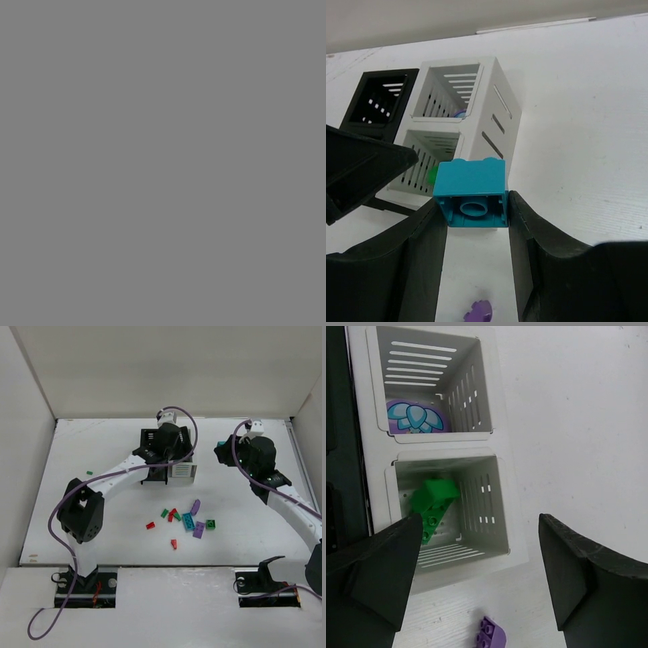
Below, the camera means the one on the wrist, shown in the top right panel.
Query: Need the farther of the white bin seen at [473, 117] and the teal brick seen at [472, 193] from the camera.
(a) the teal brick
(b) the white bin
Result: b
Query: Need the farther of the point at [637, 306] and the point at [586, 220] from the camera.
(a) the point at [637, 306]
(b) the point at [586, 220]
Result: b
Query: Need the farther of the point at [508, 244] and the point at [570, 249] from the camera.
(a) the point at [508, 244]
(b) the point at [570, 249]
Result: a
